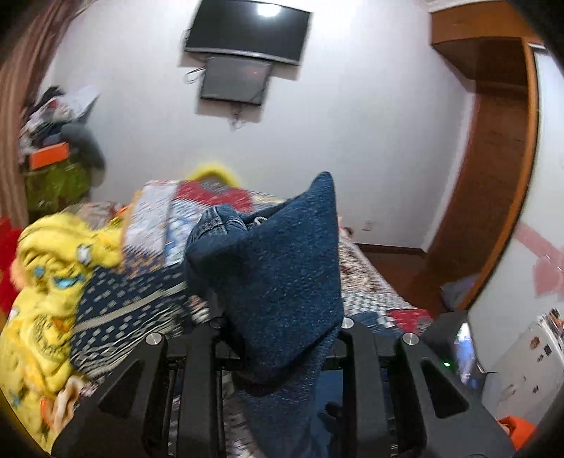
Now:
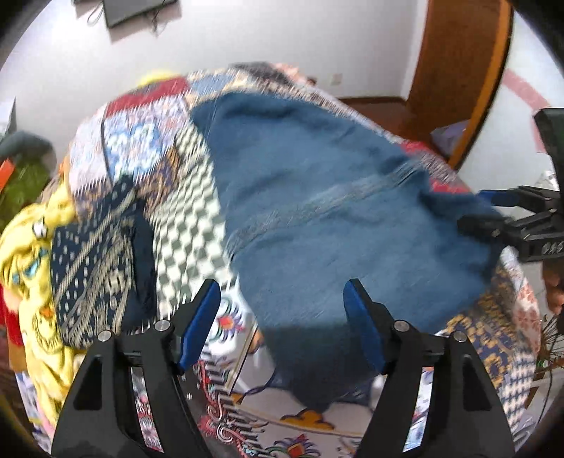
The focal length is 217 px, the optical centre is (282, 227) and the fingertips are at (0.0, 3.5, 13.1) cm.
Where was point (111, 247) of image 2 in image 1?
[158, 323]
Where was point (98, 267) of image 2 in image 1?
[141, 332]
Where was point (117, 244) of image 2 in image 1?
[166, 324]
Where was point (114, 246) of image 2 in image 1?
[161, 324]
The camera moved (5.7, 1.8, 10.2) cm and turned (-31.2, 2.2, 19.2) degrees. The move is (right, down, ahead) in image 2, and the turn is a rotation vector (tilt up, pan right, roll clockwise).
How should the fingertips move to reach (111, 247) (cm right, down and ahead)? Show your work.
In image 1: (158, 323)
Lens distortion: too large to triangulate
Estimated depth ≈ 22.5 cm
Right of the camera ≈ -23.2 cm
Down from the camera ≈ 2.8 cm
From the fingertips = (right, down, depth) - fingertips = (-23.2, 2.8, 22.5) - (0.0, 3.5, 13.1) = (-23.2, -0.7, 9.4) cm
Between the fingers? no
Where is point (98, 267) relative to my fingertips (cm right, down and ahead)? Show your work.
In image 1: (141, 332)
Lens distortion: too large to triangulate
Estimated depth ≈ 21.0 cm
Right of the camera ≈ -24.9 cm
Down from the camera ≈ 5.5 cm
From the fingertips = (right, down, depth) - fingertips = (-24.9, 5.5, 21.0) - (0.0, 3.5, 13.1) = (-24.9, 2.0, 7.9) cm
Between the fingers? no
